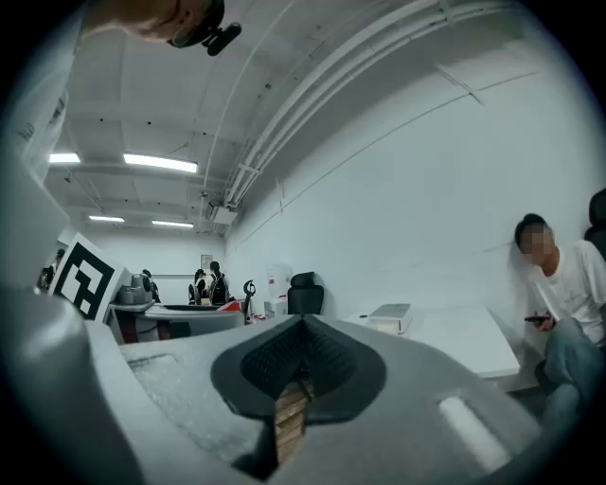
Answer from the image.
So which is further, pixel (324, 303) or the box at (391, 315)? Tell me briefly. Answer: Pixel (324, 303) is more distant.
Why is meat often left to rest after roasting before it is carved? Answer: Resting helps the meat hold on to its juices, so less liquid runs out when it is carved.
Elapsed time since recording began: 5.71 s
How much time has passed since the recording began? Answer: 5.71 seconds have passed since the recording began.
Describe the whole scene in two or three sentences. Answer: A wide-angle fisheye view looks past a gripper with dark, ridged fingers into a bright indoor room with pale walls and long ceiling lights. A person in jeans sits against the wall on the right beside a pale table, holding a dark object. Further back there are desks, office chairs and a few other people, with a black-and-white square marker on the left.
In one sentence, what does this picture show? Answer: It shows a gripper's view of an office-like workspace, with a person seated on the right and desks and people in the background.
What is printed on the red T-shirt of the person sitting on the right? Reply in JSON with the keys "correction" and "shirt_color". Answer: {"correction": "The T-shirt is not red, and no print is clearly visible on it.", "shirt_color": "white"}
